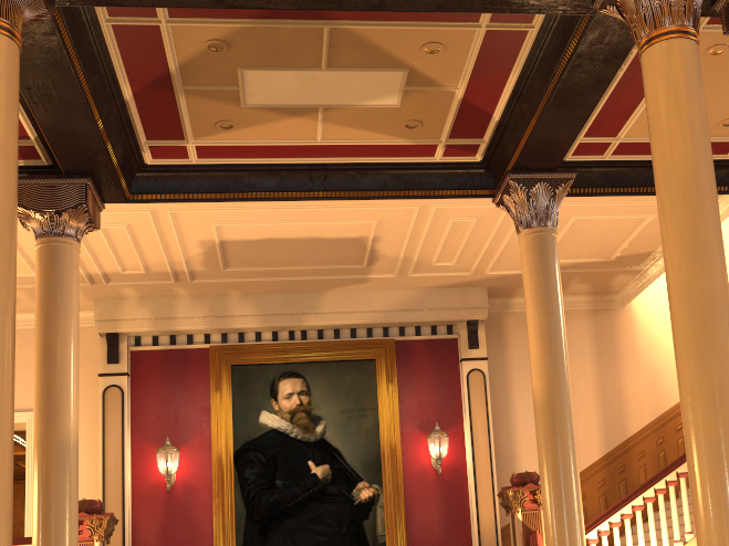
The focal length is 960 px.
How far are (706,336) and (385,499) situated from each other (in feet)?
26.7

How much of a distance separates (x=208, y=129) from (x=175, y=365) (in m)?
5.39

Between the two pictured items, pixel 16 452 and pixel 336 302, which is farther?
pixel 16 452

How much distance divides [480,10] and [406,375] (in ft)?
24.7

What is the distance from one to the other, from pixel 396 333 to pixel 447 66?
6.35m

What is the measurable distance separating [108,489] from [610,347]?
7.29 m

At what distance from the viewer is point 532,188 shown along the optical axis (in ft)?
29.2

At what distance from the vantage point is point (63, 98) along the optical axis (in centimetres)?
737

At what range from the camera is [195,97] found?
805 centimetres

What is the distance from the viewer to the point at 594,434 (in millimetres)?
13552

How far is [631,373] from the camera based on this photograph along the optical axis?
45.6ft

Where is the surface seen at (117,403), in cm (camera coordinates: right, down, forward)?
(-322, 174, 1286)

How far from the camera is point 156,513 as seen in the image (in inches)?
493

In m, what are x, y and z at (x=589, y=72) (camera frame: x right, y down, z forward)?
(1.66, -1.48, 7.33)

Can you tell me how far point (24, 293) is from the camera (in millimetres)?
12688

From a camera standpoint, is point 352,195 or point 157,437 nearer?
point 352,195

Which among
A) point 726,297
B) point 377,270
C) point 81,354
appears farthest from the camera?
point 81,354

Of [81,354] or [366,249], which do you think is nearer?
[366,249]

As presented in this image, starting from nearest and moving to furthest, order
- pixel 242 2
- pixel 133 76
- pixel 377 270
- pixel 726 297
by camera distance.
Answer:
pixel 726 297 < pixel 242 2 < pixel 133 76 < pixel 377 270

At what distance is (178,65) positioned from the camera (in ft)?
24.9

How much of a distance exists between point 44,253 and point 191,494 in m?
5.21

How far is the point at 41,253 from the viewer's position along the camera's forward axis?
8472mm

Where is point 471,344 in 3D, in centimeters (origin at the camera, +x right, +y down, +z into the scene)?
(153, 100, 1349)
